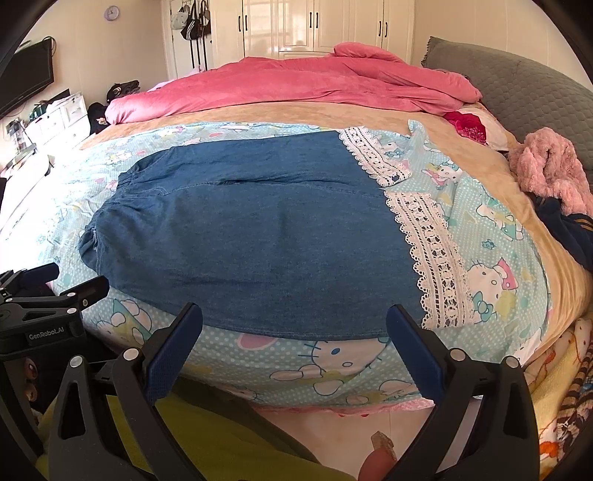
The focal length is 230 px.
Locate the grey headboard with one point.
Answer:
(519,93)

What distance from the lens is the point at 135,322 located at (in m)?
0.192

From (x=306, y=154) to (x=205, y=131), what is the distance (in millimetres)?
301

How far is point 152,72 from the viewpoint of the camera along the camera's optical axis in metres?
2.002

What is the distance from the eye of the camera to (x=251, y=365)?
0.607 ft

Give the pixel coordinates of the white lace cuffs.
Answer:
(434, 252)

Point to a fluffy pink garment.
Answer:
(549, 170)

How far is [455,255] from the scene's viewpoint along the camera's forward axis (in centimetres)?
21.1

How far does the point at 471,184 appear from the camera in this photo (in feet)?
1.030

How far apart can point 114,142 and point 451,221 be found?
968 mm

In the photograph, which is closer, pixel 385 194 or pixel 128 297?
pixel 128 297

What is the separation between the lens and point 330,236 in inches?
9.28

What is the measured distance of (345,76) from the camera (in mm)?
747

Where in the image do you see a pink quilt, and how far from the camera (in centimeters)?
(297, 85), 70.5 centimeters

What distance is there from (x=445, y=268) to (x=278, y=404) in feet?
0.798

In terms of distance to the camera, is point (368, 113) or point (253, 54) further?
point (253, 54)

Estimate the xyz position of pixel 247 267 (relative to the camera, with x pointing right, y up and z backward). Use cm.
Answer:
(-4.4, -2.3, -21.1)

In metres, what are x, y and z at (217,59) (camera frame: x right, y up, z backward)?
(-0.913, 2.215, -1.940)

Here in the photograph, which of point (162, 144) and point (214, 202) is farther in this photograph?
point (162, 144)

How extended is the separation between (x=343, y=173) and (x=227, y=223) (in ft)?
0.662

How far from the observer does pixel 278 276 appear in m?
0.206
